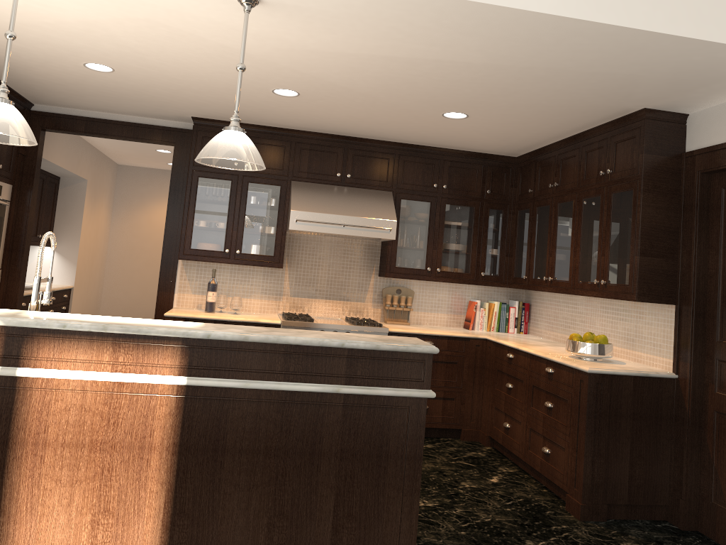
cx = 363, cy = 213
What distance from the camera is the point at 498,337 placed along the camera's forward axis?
17.8ft

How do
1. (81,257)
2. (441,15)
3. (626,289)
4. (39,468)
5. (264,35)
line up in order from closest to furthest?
(39,468) → (441,15) → (264,35) → (626,289) → (81,257)

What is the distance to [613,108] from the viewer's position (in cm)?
414

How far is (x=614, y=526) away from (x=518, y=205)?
291 centimetres

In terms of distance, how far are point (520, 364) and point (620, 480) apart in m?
1.15

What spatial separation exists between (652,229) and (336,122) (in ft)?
8.40

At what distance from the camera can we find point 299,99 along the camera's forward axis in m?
4.61

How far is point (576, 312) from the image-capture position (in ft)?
17.2

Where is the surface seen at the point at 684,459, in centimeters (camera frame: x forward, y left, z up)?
(383, -197, -150)

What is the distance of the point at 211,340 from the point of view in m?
2.50

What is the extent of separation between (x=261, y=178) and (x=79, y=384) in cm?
332

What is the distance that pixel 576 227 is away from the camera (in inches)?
189

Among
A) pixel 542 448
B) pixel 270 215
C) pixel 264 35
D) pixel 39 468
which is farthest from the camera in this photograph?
pixel 270 215

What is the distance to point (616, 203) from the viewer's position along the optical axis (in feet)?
14.2

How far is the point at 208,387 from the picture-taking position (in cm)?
248

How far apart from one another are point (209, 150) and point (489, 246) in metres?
3.75

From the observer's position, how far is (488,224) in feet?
19.5

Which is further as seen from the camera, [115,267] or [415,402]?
[115,267]

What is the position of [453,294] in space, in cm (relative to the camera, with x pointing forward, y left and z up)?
(613, -88, -80)

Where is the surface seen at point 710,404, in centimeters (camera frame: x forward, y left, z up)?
(378, -210, -115)

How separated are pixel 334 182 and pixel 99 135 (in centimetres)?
217

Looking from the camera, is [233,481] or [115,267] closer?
[233,481]

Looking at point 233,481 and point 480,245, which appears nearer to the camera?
point 233,481
